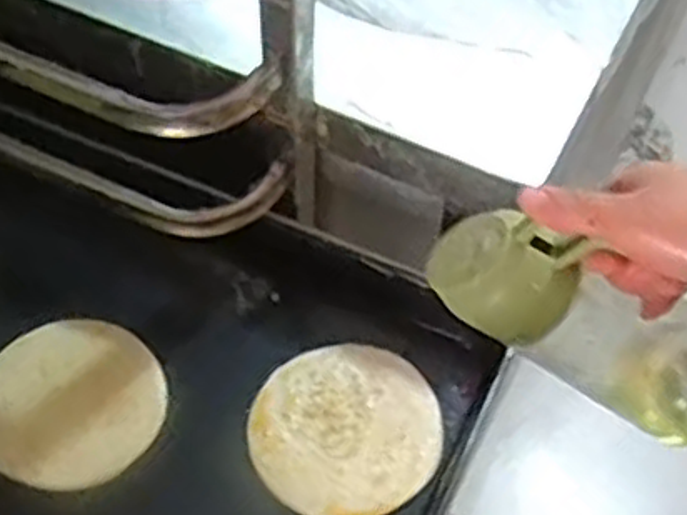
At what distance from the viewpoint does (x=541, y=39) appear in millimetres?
702

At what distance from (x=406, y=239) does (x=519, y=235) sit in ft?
0.856

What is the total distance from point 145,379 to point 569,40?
379 millimetres

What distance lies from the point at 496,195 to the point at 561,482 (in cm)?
86.4

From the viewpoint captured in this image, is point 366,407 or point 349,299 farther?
point 349,299

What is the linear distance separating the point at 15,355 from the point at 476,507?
880 mm

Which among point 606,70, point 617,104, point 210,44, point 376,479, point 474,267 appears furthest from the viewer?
point 617,104

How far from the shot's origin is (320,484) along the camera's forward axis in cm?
61.9

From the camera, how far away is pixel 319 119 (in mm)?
668

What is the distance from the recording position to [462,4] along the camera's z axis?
71.4 centimetres

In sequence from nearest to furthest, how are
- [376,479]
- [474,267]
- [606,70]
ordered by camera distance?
[474,267] < [376,479] < [606,70]

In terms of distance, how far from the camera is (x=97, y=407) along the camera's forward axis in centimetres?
64.7

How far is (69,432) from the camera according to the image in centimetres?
63.6

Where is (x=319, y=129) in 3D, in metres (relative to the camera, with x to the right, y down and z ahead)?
(-0.017, -0.088, 0.674)

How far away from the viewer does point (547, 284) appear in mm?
484

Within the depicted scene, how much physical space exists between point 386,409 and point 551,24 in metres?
0.301

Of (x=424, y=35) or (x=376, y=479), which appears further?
(x=424, y=35)

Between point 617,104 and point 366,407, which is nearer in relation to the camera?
point 366,407

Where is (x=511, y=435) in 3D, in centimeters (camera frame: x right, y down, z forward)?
(24.0, 25.5, 140.5)

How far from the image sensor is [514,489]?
139.8 centimetres

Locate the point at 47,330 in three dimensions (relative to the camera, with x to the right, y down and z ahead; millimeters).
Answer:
(-204, 51, 677)

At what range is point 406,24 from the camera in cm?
70.7

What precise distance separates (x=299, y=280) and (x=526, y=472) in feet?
2.529
